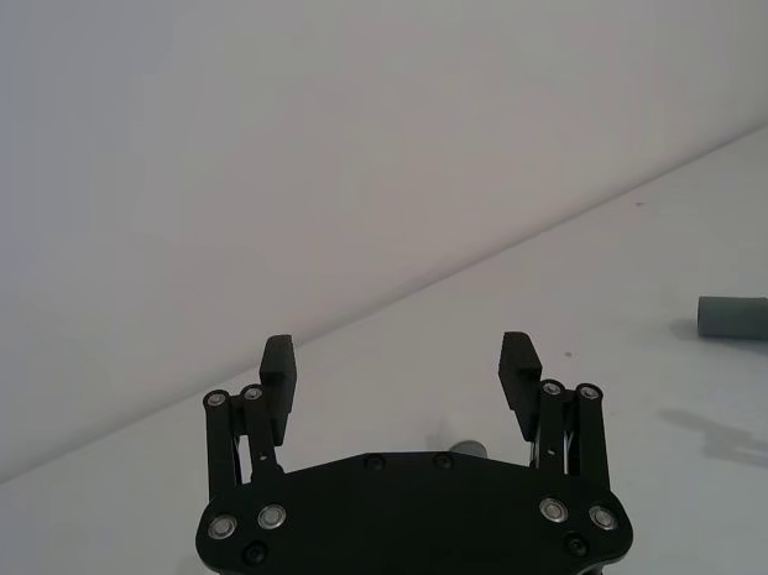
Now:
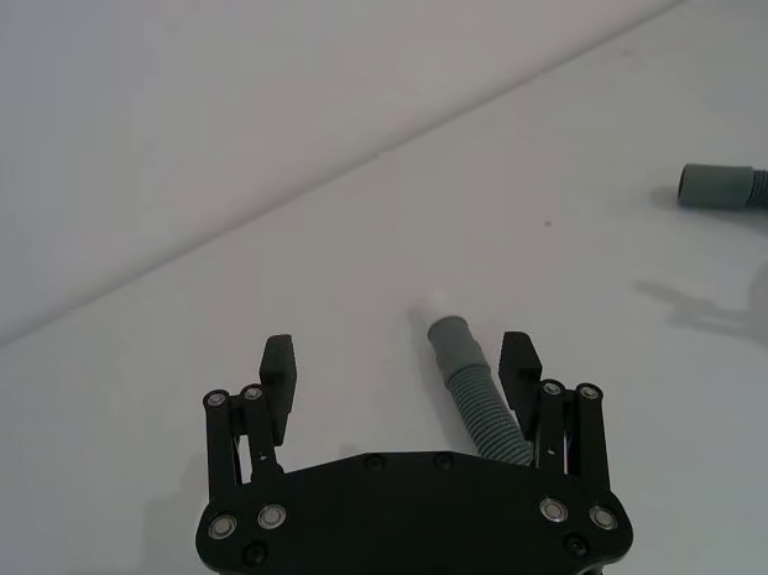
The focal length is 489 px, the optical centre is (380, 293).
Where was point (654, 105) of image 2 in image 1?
[668, 247]
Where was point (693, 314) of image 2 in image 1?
[724, 444]
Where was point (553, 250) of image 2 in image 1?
[573, 378]
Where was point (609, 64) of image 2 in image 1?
[623, 213]
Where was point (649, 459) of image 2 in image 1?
out of view
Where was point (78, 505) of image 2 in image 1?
out of view
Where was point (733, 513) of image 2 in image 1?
out of view
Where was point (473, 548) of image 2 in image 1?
on the gripper
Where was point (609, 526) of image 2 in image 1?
on the gripper
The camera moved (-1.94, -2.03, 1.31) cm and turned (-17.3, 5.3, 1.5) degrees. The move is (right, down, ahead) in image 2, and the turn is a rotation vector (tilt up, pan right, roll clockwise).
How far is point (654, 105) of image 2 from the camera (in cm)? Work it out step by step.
Same point in image 1: (668, 247)
Lens distortion: small
Without the rotation = (668, 247) rotated by (17.3, -5.3, -1.5) degrees = (626, 88)
Disparity in x = 626 - 654 = -28 px
Pixels from centre = 626 - 380 = 246 px
Depth = (focal length × move right - pixels from centre × move ahead) / disparity = (489 × (-1.94) - 246 × 1.31) / (-28) = (-948.66 - 322.26) / (-28) = -1270.92 / (-28) = 45.4 cm
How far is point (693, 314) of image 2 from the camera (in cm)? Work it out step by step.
Same point in image 1: (724, 444)
Lens distortion: small
Without the rotation = (724, 444) rotated by (17.3, -5.3, -1.5) degrees = (650, 280)
Disparity in x = 650 - 693 = -43 px
Pixels from centre = 650 - 380 = 270 px
Depth = (focal length × move right - pixels from centre × move ahead) / disparity = (489 × (-1.94) - 270 × 1.31) / (-43) = (-948.66 - 353.7) / (-43) = -1302.36 / (-43) = 30.3 cm
